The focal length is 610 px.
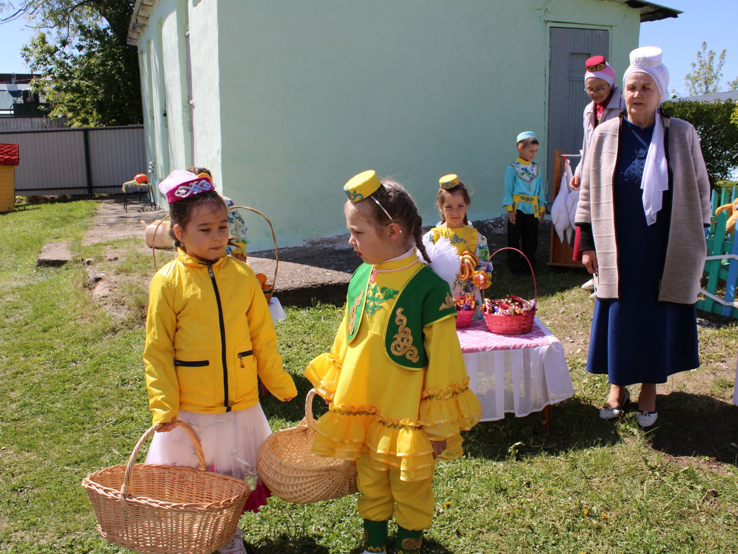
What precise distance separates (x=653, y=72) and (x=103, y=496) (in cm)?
346

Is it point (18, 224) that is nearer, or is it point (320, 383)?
point (320, 383)

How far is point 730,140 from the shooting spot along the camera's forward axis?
11.5 meters

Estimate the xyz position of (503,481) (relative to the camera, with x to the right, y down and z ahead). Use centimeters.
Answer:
(75, 114, 339)

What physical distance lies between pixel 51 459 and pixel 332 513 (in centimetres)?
188

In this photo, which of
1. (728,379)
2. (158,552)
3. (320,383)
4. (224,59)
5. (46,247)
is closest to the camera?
(158,552)

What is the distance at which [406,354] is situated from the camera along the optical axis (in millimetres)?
2470

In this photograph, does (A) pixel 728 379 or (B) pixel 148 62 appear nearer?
(A) pixel 728 379

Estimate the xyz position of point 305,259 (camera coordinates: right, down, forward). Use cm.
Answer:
(-82, -23, 778)

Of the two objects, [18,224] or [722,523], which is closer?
[722,523]

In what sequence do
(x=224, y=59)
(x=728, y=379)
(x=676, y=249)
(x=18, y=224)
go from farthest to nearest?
(x=18, y=224) > (x=224, y=59) > (x=728, y=379) > (x=676, y=249)

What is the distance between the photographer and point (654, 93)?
3441 millimetres

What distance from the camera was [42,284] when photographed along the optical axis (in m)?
7.84

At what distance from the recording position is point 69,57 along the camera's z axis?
75.4 feet

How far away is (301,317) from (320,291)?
1.97 ft

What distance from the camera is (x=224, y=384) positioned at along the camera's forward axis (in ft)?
9.03

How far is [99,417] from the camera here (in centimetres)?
434

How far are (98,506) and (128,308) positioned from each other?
4222mm

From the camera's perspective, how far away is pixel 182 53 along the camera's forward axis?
1001 cm

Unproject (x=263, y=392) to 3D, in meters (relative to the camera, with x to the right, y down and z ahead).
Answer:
(-0.79, 0.87, 4.55)

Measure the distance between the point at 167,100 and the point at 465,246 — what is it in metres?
9.79

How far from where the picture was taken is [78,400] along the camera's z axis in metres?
4.63

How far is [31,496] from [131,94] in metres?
20.3
